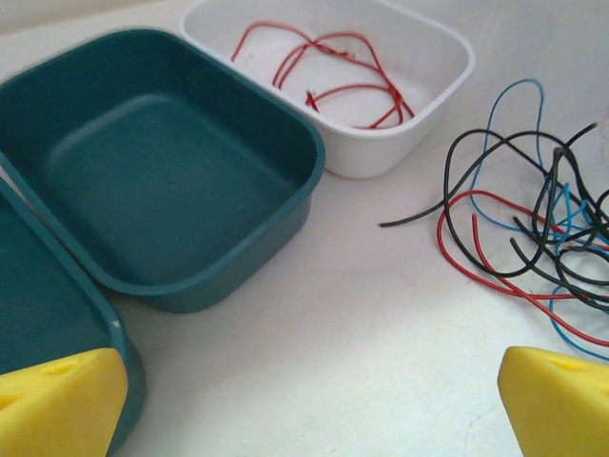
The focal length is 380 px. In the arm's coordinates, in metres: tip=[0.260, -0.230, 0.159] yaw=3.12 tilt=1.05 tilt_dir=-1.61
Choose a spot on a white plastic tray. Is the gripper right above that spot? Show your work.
White plastic tray: at (425, 57)
Spot straight below the gripper: (305, 432)
Offset right in the picture ≈ 0.113 m
Offset up in the picture ≈ 0.300 m
Picture right, in the arm's axes = (cos(yaw), sin(yaw)) = (cos(3.12), sin(3.12)) = (-1.000, 0.022)
Picture up, in the arm's axes = (-sin(yaw), cos(yaw)) = (-0.022, -1.000)
Move = offset right * picture right + offset up * picture up = 0.113 * (-1.000, 0.022) + 0.300 * (-0.022, -1.000) = (-0.120, -0.298) m
New position = tip + move = (0.260, -0.230) + (-0.120, -0.298) = (0.140, -0.528) m
Length of the move = sqrt((-0.120)^2 + (-0.298)^2) = 0.321 m
Lined up (within 0.02 m)? 0.321 >= 0.02, so no
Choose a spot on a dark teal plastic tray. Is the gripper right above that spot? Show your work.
Dark teal plastic tray: at (172, 173)
Spot straight below the gripper: (305, 432)
Offset right in the picture ≈ -0.110 m
Offset up in the picture ≈ 0.191 m
Picture right, in the arm's axes = (cos(yaw), sin(yaw)) = (cos(3.12), sin(3.12)) = (-1.000, 0.022)
Picture up, in the arm's axes = (-sin(yaw), cos(yaw)) = (-0.022, -1.000)
Move = offset right * picture right + offset up * picture up = -0.110 * (-1.000, 0.022) + 0.191 * (-0.022, -1.000) = (0.106, -0.193) m
New position = tip + move = (0.260, -0.230) + (0.106, -0.193) = (0.366, -0.423) m
Length of the move = sqrt(0.106^2 + (-0.193)^2) = 0.220 m
Lined up (within 0.02 m)? 0.220 >= 0.02, so no
